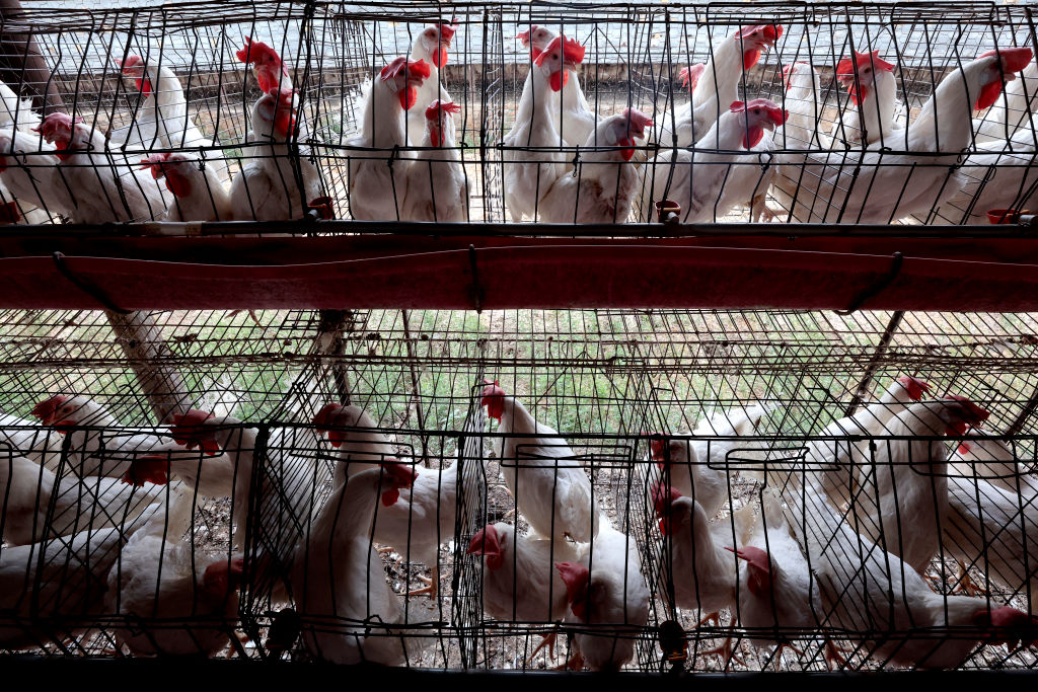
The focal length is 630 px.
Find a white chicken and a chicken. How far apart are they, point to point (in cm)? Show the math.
White chicken: at (351, 578), depth ≈ 103.0 cm
Chicken: at (901, 172), depth ≈ 114.3 cm
Gap in the image plane ≈ 119.7 cm
Depth gap = 114.3 − 103.0 = 11.3 cm
Total distance = √(gap in the image plane² + depth gap²) = √(119.7² + 11.3²) = 120.2 cm
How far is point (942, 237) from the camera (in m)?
0.992
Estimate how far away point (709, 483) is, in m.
1.310
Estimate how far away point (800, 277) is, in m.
0.899
